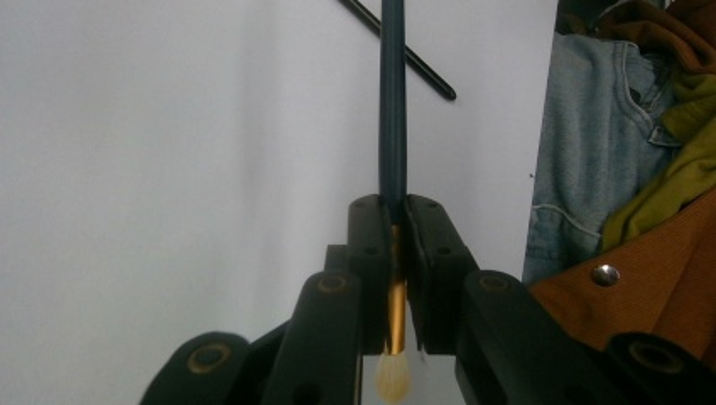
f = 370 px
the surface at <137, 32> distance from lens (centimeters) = 16.1
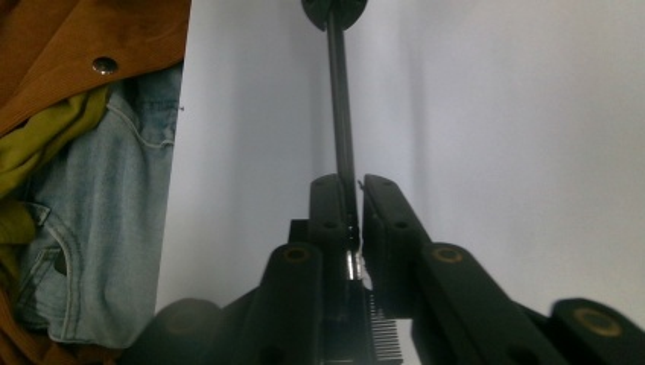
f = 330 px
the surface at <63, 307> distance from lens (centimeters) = 25.2
